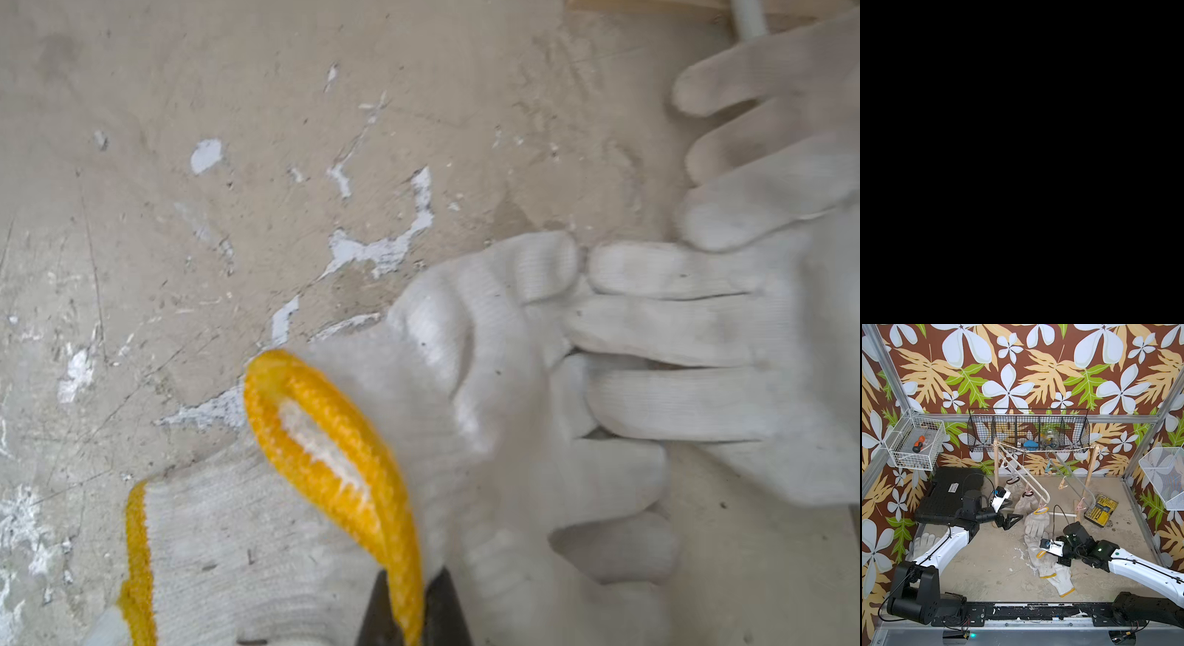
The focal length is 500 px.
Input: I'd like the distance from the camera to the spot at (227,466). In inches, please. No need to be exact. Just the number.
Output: 7
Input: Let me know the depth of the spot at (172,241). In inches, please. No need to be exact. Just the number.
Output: 8
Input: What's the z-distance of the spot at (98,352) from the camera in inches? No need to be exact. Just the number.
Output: 7
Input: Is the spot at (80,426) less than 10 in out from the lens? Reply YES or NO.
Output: YES.
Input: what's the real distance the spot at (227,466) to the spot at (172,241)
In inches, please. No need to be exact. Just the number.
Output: 4
